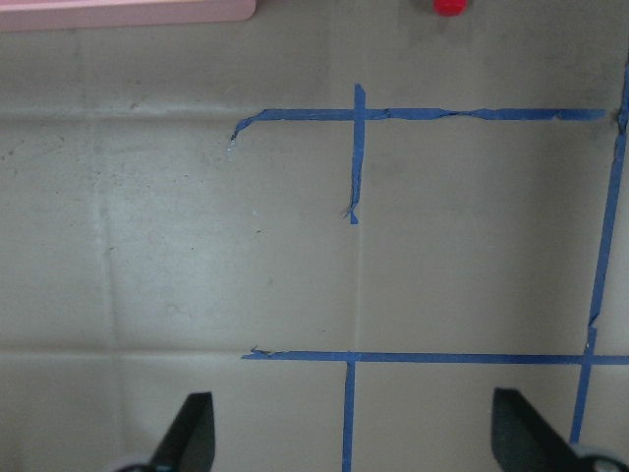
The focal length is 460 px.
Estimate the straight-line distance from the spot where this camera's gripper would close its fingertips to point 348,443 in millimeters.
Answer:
372

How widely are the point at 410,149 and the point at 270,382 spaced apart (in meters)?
0.274

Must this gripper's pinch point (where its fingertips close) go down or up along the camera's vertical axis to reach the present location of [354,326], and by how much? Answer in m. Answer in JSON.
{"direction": "down", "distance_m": 0.034}

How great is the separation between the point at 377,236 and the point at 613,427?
1.075 ft

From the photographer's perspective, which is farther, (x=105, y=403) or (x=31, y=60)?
(x=105, y=403)

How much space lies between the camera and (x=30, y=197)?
44.1 cm

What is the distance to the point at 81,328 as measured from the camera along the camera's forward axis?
0.471 meters

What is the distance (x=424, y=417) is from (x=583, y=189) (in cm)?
27.7

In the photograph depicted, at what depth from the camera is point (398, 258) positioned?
445mm

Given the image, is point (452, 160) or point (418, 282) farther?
point (418, 282)

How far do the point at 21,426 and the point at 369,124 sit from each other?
0.493 meters

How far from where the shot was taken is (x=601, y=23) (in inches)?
15.46

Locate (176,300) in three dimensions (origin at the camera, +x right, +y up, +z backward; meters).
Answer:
(-0.141, -0.065, -0.461)

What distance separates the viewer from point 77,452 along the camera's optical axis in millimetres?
505

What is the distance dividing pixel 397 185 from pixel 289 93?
130 mm

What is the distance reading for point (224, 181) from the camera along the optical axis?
432mm

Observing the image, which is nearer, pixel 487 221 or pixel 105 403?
pixel 487 221

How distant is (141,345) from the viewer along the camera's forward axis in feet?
1.552

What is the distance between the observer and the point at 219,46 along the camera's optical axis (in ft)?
1.330

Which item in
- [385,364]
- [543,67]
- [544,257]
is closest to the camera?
[543,67]

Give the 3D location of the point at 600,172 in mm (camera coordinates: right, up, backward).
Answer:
(263, 59, -421)

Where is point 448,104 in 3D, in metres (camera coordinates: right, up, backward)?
(0.119, 0.118, -0.411)

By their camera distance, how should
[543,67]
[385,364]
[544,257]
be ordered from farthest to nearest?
[385,364] > [544,257] > [543,67]

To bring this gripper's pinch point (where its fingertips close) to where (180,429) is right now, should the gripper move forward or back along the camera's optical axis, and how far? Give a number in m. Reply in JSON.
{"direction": "back", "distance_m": 0.039}

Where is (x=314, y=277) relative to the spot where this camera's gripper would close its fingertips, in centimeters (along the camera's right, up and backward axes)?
(-1.3, 1.6, -29.1)

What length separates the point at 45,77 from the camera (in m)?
0.415

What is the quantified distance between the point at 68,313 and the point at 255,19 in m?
0.342
